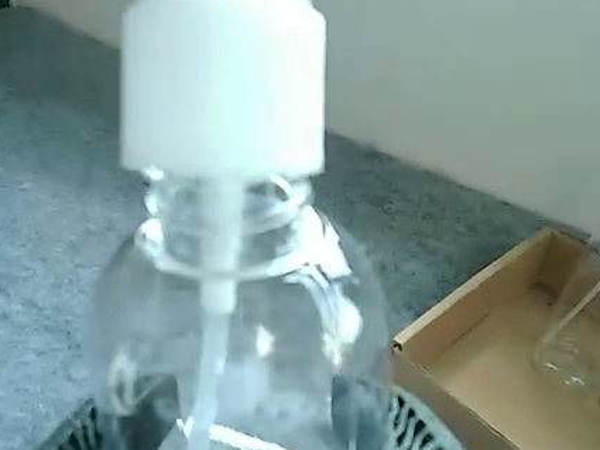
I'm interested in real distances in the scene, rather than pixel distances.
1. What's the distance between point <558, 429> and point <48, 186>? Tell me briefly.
That's roughly 36.0 centimeters.
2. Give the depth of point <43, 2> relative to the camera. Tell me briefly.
Estimated at 70.6 centimeters.
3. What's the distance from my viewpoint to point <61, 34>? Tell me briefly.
Approximately 67.1 centimeters.
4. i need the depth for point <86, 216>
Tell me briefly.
About 42.9 centimeters.
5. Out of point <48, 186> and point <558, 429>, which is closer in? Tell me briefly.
I'd say point <558, 429>.
